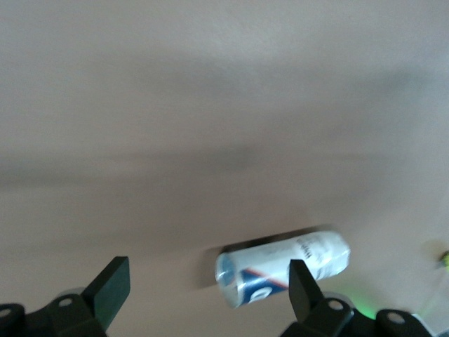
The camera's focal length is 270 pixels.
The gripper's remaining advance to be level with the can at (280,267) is 8.4 in.
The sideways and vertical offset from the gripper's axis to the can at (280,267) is 3.4 in right and 3.6 in down.
